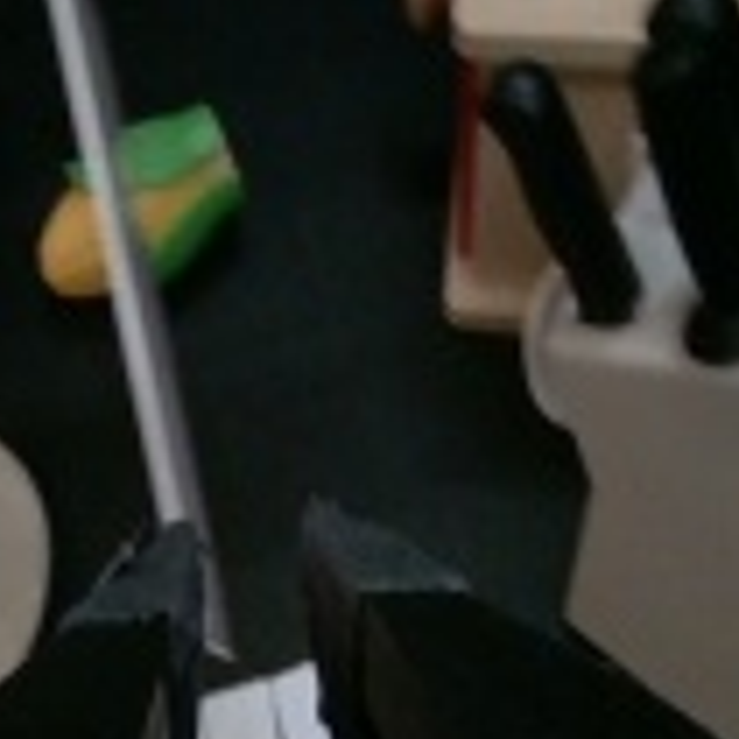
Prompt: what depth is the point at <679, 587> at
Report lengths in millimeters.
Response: It's 301mm away.

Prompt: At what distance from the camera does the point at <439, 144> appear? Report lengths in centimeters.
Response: I'd estimate 43.7cm.

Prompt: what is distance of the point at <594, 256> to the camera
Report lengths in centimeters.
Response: Roughly 26.2cm.

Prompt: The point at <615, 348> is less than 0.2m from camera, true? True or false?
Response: False

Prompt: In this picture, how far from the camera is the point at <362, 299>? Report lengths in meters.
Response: The depth is 0.408m.

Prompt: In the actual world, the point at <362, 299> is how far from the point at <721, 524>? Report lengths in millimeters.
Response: 166mm or so.

